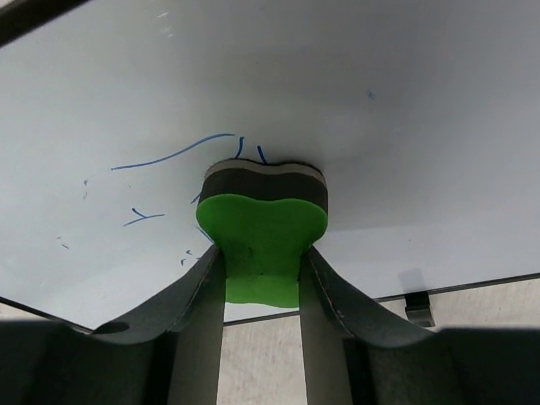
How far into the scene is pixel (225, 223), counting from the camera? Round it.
13cm
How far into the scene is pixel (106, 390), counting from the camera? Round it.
3cm
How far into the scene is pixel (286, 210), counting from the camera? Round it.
13cm
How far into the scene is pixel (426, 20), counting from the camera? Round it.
10cm
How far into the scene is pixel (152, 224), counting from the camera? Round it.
17cm
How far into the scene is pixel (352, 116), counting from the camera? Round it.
12cm
